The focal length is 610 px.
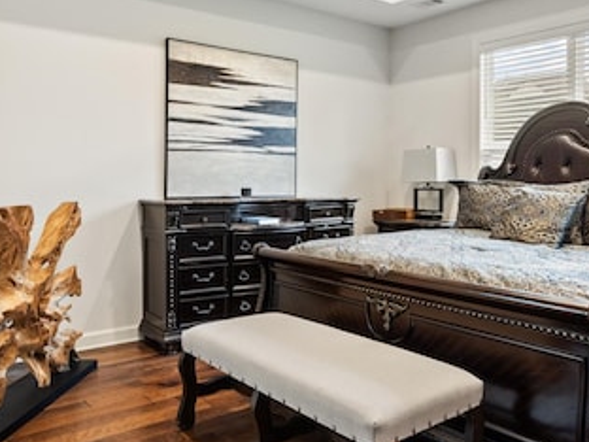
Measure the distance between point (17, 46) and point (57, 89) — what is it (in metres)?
0.35

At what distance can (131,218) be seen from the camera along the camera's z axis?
4.43 meters

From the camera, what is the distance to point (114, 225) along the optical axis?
4365mm

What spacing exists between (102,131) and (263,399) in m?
2.54

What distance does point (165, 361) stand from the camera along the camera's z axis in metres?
4.03

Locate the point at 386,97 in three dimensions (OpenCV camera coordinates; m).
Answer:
(0.92, -1.24, 5.94)

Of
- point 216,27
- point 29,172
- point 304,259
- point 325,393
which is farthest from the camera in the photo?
point 216,27

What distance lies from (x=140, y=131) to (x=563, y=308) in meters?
3.27

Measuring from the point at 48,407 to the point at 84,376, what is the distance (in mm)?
430

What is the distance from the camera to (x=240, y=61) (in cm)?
485

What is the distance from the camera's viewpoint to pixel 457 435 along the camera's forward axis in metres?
2.57

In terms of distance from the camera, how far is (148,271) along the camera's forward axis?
4.42 meters

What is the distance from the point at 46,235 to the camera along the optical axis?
3420 mm

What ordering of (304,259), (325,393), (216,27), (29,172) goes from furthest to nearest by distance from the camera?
(216,27)
(29,172)
(304,259)
(325,393)

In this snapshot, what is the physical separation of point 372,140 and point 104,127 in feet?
8.59

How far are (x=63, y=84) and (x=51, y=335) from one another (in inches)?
67.1

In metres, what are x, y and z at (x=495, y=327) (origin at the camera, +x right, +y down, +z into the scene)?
(0.77, 0.40, 2.33)

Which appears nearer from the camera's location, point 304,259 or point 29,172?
point 304,259

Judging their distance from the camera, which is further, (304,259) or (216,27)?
(216,27)

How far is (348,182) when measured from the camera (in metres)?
5.70

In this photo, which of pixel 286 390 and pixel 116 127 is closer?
pixel 286 390

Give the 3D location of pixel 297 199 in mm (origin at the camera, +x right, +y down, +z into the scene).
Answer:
(28, -178, 4715)

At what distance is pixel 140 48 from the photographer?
14.4 feet
